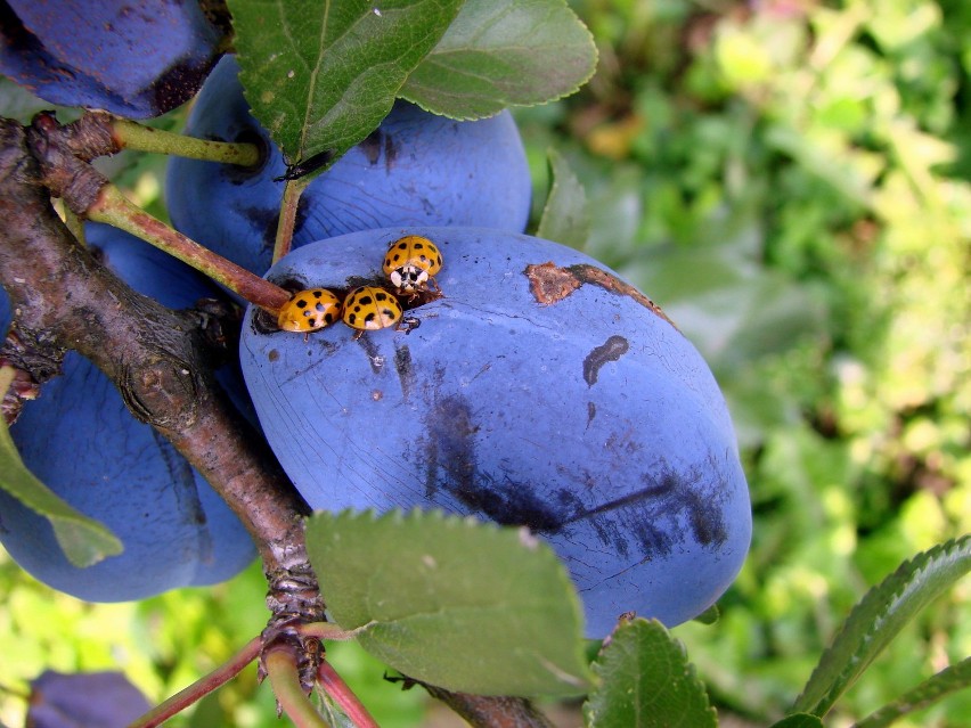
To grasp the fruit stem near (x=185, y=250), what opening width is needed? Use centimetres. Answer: 0.2 cm.
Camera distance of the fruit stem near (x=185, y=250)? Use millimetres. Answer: 138 mm.
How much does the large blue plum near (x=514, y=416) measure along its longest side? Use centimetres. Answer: 5.5 cm.
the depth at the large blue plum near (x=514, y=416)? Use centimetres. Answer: 13.2 cm.
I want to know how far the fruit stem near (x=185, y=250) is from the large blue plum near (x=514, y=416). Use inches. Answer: 1.5 in.
